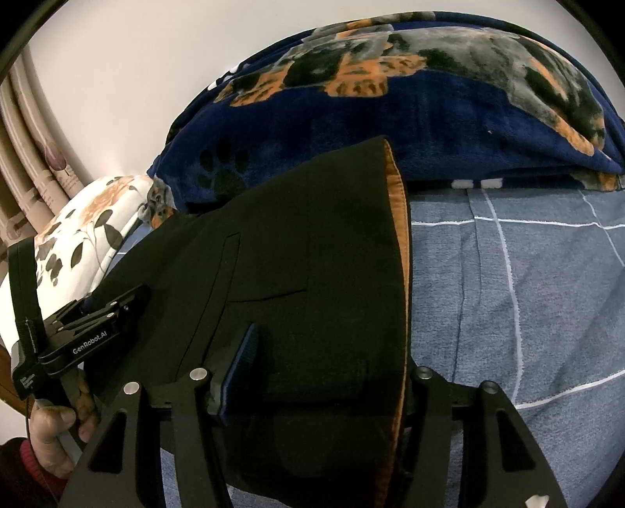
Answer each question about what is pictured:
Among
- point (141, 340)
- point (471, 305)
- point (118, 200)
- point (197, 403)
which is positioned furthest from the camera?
point (118, 200)

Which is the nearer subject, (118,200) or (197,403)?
(197,403)

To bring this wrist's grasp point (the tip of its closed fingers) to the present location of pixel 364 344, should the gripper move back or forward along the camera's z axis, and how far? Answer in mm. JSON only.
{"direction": "back", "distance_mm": 45}

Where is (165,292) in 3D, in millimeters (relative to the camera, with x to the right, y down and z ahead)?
(-126, 24, 179)

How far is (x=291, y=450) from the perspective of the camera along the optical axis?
2.68 inches

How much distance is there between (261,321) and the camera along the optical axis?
0.120 metres

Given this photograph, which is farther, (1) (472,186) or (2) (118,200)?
(2) (118,200)

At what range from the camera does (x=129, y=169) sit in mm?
499

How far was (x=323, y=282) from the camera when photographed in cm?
11.0

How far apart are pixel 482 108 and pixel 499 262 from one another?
0.105m

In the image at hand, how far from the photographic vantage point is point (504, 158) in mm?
123

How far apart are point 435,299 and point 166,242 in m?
0.241

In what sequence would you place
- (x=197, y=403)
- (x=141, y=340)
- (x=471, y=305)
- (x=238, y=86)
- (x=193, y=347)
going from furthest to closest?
(x=238, y=86), (x=141, y=340), (x=193, y=347), (x=471, y=305), (x=197, y=403)

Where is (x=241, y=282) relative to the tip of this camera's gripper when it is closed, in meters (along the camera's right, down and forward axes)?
(-0.045, -0.025, 0.015)

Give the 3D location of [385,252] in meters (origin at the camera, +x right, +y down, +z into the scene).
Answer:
(0.031, -0.005, 0.099)

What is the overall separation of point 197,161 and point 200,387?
0.233 metres

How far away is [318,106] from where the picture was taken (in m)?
0.156

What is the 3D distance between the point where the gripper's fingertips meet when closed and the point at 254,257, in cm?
5.8

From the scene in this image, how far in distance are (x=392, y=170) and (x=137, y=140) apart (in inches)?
24.16

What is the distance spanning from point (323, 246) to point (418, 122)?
11.1 centimetres

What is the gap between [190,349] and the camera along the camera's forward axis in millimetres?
132

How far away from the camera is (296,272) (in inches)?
4.81

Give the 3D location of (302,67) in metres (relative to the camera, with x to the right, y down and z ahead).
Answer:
(-0.009, -0.176, 0.164)

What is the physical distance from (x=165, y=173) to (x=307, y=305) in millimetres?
277

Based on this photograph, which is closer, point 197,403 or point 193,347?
point 197,403

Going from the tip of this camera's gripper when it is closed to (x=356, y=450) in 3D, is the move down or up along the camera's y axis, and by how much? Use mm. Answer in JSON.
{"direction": "down", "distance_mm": 23}

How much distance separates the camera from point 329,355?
0.089 metres
